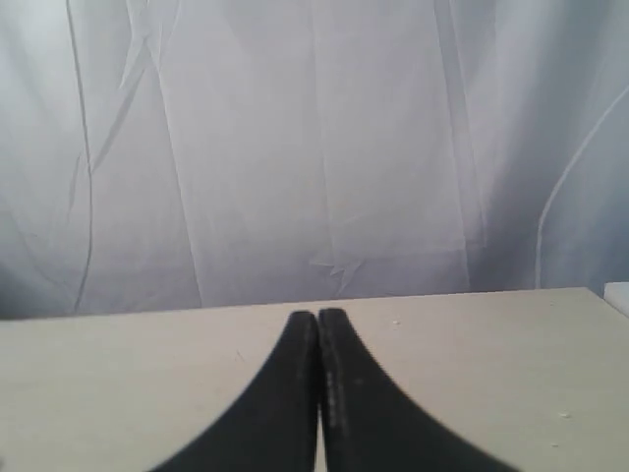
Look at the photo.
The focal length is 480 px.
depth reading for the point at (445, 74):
0.773 m.
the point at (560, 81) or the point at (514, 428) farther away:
The point at (560, 81).
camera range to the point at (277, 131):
0.814 m.
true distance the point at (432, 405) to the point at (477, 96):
0.497 m.
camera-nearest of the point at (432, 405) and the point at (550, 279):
The point at (432, 405).
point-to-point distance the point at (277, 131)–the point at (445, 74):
0.285 m.
